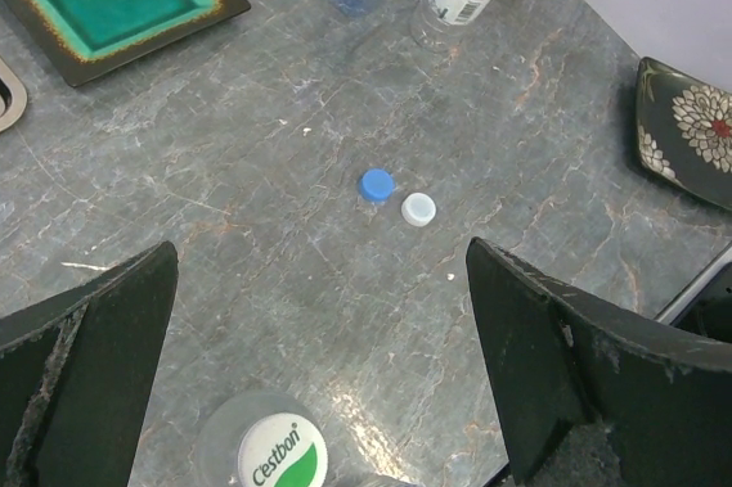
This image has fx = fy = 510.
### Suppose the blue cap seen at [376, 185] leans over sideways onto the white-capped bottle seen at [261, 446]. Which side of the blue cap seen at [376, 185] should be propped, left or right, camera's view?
Left

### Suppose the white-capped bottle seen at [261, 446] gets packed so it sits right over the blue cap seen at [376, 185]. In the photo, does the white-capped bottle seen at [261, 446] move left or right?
Right

